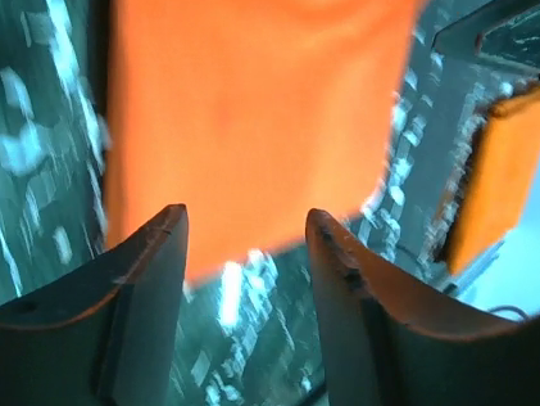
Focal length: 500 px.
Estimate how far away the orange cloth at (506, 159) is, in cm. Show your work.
Physical size ≈ 24.4 cm
Edge pixels: (465, 268), (535, 86)
Size in pixels = √((535 - 465)² + (268 - 86)²) = 195 px
Depth = focal length · physical size / size in pixels = 500 · 24.4 / 195 = 62.6 cm
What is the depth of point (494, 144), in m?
0.55
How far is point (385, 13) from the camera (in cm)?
28.6
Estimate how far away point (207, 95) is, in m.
0.22
